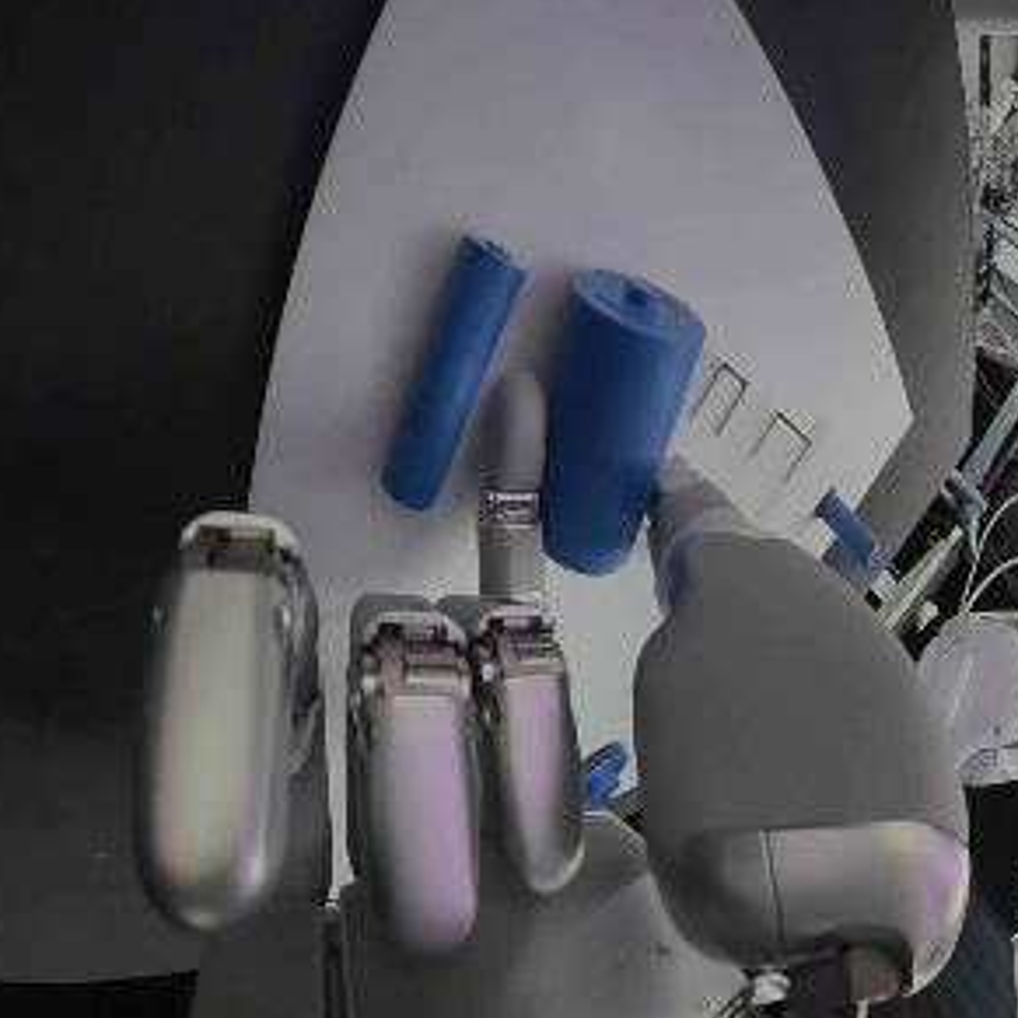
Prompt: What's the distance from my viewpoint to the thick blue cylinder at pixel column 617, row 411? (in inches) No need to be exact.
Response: The depth is 4 in.

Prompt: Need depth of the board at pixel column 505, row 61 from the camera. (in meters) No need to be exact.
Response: 0.07 m.

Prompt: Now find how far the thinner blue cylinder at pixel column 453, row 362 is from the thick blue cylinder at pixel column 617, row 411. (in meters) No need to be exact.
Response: Approximately 0.04 m.

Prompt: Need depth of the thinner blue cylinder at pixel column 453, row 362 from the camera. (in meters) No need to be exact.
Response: I'd estimate 0.09 m.

